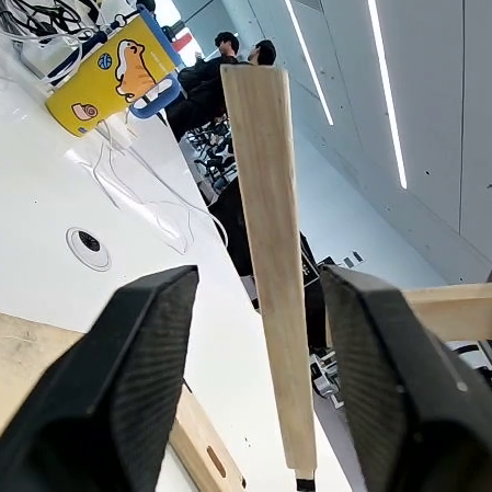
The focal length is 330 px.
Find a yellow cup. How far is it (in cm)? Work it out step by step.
Pixel: (137, 58)
Edge pixels: (68, 130), (170, 44)
Apparent span = sqrt((170 - 68)^2 + (130 - 44)^2) = 133 px
Physical span ≈ 20.9 cm
Depth = focal length * physical span / apparent span = 330 * 20.9 / 133 = 51.9 cm
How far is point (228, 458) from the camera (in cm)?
31.1
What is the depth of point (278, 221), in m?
0.098
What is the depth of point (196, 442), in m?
0.281
